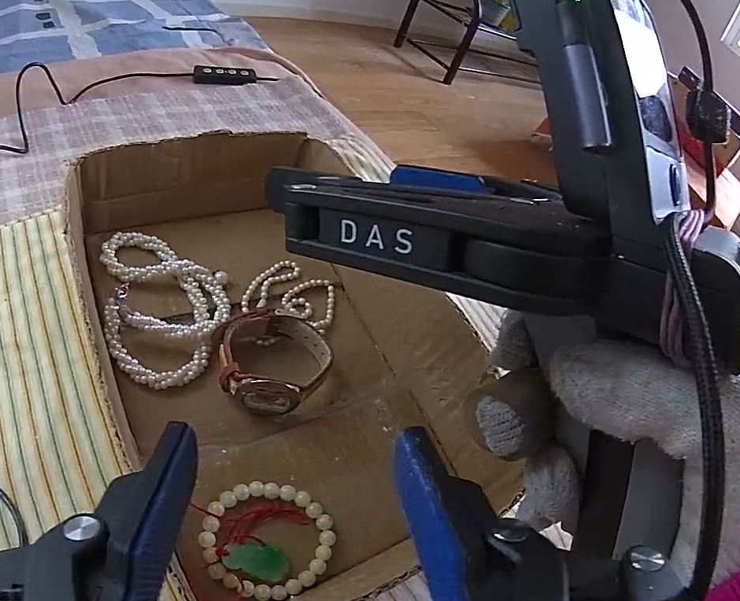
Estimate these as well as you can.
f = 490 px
Input: please estimate depth for the surface at <117, 504>
Output: about 3in
Input: Calculate the distance from the surface at <194, 156> to the surface at <258, 40>.
Output: about 17in
Input: Tell me if the surface at <174, 151> is nearer to the camera than 14in. Yes or no?
Output: yes
Input: Tell which is farther away: the surface at <271, 534> or the surface at <630, 95>.
Output: the surface at <271, 534>
Input: In the actual world, the surface at <271, 534> is how far from the surface at <174, 151>?
Output: about 9in
Input: How far away from the viewer does the surface at <116, 452> sit?
Output: about 8in
Input: how far is it the surface at <116, 452> to the surface at <117, 504>
Output: about 6in
Input: Depth of the surface at <258, 40> from the viewer?
Output: about 24in
